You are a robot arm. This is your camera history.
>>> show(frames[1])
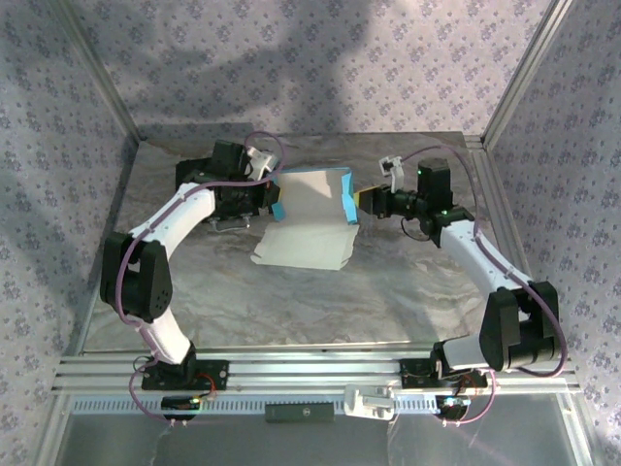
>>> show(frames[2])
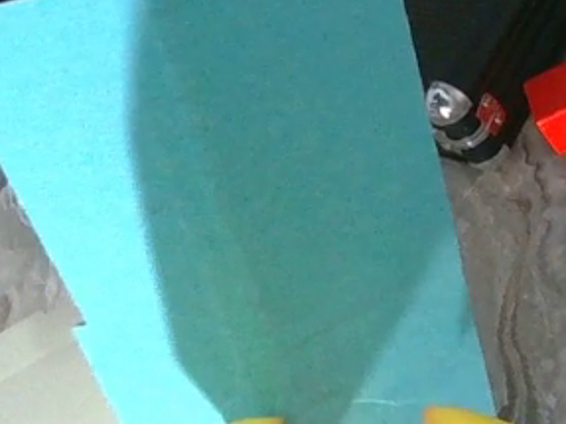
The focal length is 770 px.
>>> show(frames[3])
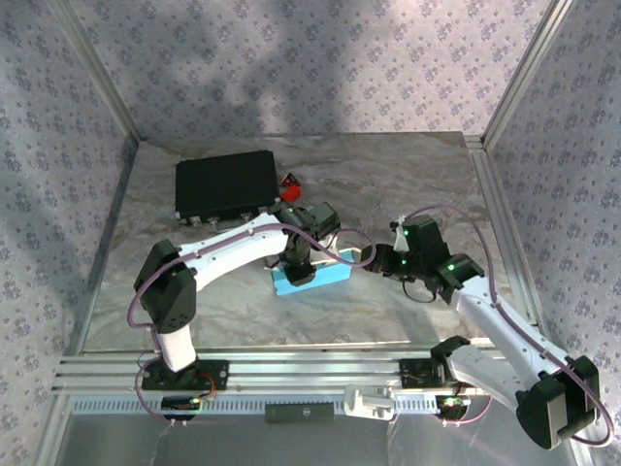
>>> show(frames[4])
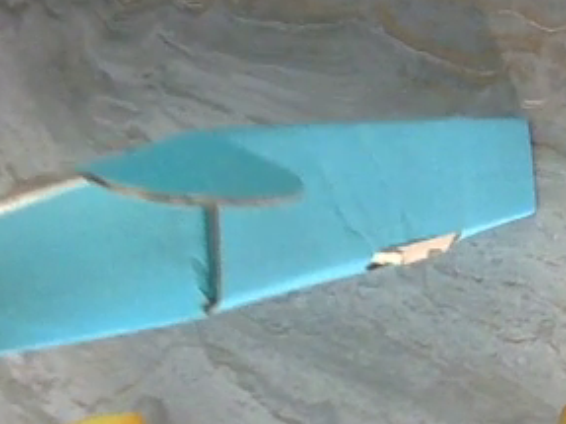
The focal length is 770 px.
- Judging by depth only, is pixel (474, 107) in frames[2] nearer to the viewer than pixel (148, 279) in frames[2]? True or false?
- false
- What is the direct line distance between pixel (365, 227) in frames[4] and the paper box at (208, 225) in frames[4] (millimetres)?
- 43 millimeters
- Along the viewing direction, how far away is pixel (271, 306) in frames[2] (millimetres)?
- 88 millimeters
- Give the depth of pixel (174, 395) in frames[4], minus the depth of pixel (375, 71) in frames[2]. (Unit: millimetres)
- 243 millimeters
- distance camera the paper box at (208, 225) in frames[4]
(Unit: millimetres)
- 128 millimeters
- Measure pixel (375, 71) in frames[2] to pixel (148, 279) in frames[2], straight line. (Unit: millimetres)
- 35 millimeters
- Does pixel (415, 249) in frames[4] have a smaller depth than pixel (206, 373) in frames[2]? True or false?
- false
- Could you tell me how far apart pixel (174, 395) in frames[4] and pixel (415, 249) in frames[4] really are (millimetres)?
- 183 millimeters
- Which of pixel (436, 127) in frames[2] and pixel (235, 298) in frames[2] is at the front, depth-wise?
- pixel (235, 298) in frames[2]
